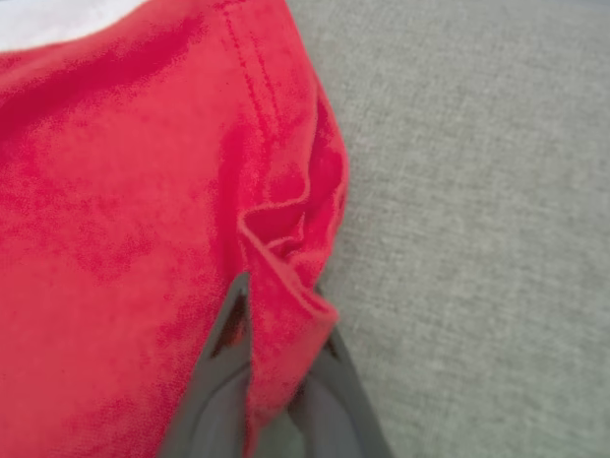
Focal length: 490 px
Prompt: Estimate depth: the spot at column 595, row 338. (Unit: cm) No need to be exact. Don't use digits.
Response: eleven centimetres

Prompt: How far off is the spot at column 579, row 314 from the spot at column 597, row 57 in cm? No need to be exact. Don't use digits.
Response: ten centimetres

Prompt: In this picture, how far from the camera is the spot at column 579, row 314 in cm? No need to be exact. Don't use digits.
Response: eleven centimetres

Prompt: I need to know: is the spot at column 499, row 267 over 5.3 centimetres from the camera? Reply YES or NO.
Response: YES

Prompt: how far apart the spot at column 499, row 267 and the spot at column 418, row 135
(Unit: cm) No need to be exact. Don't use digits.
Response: five centimetres

